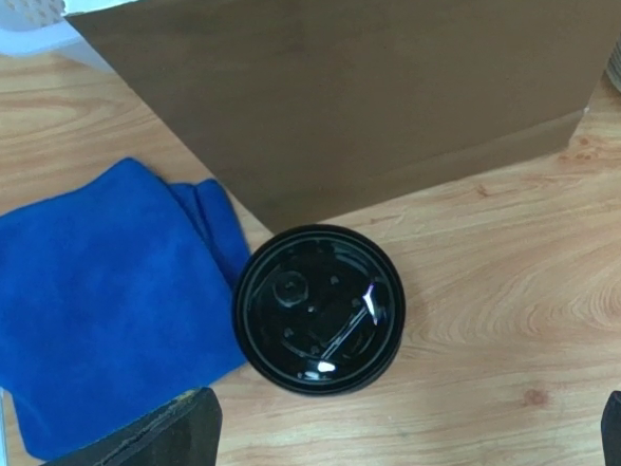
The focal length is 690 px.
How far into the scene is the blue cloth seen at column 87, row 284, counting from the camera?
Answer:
around 42.3 centimeters
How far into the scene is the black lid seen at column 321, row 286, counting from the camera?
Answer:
around 37.3 centimeters
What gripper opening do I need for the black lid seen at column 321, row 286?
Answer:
around 8.9 centimeters
